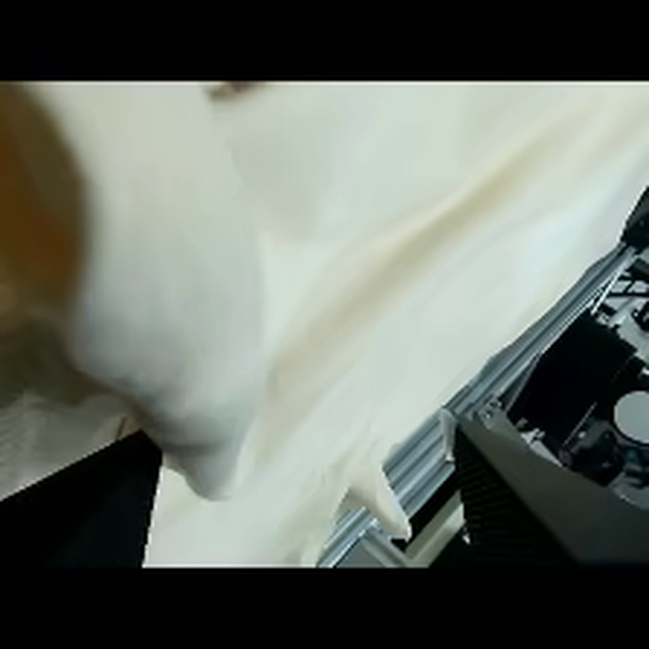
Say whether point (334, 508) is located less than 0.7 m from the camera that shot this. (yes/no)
yes
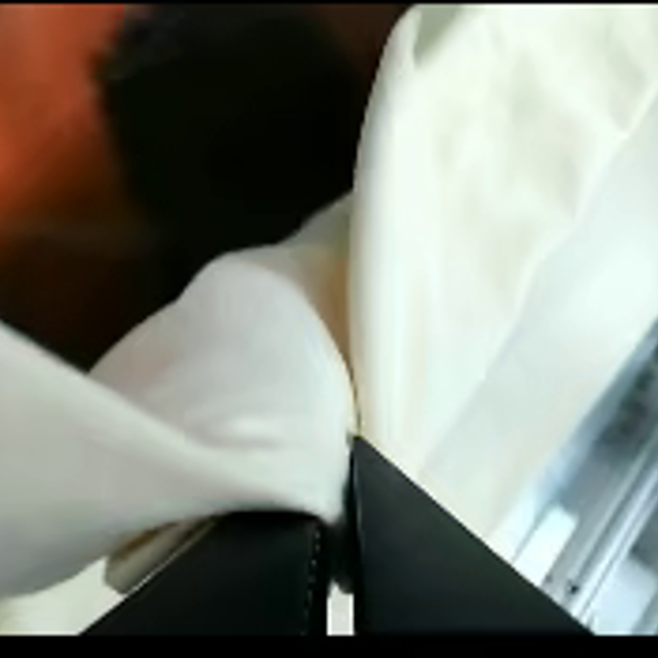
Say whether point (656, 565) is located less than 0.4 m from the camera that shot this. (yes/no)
no
